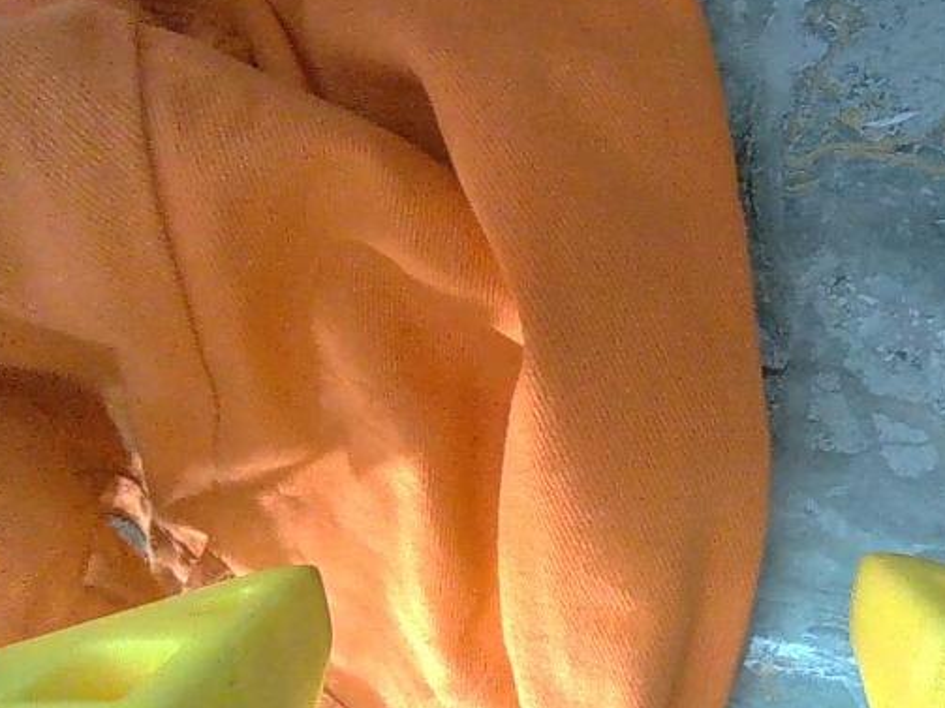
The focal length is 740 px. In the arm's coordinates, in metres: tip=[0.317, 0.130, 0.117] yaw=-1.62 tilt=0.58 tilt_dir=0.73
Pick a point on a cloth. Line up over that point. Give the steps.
Cloth: pixel (449, 338)
Where the gripper would land: (741, 456)
Gap right in the image ≈ -0.080 m
Gap up in the image ≈ 0.026 m
Image right, in the arm's axes = (cos(yaw), sin(yaw)) = (cos(-1.62), sin(-1.62)) = (-0.049, -0.999)
Image up, in the arm's axes = (-sin(yaw), cos(yaw)) = (0.999, -0.049)
Move = gap right × image right + gap up × image up = -0.080 × (-0.049, -0.999) + 0.026 × (0.999, -0.049) = (0.030, 0.079) m
Target = tip + move = (0.317, 0.130) + (0.030, 0.079) = (0.347, 0.209) m
Length of the move = √(0.030² + 0.079²) = 0.085 m
Lined up before moving (within 0.02 m)? 0.085 ≥ 0.02, so no
